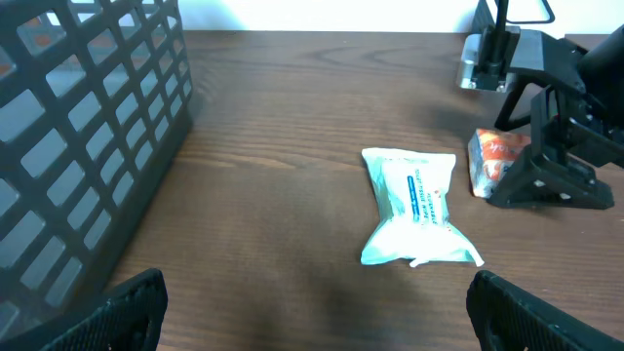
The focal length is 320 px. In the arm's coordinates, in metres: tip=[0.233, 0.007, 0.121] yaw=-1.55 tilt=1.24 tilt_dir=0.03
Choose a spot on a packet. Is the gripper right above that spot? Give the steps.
Packet: at (414, 235)
Spot straight below the gripper: below the image
Gap right in the image ≈ 0.071 m
Gap up in the image ≈ 0.084 m
Image right, in the arm's axes = (cos(yaw), sin(yaw)) = (cos(-1.55), sin(-1.55)) = (0.021, -1.000)
Image up, in the arm's axes = (-sin(yaw), cos(yaw)) = (1.000, 0.021)
Move = gap right * image right + gap up * image up = 0.071 * (0.021, -1.000) + 0.084 * (1.000, 0.021) = (0.085, -0.069) m
Target = tip + move = (0.233, 0.007) + (0.085, -0.069) = (0.318, -0.062) m
Distance to move = sqrt(0.085^2 + (-0.069)^2) = 0.109 m
Lined up (within 0.02 m)? 0.109 >= 0.02, so no
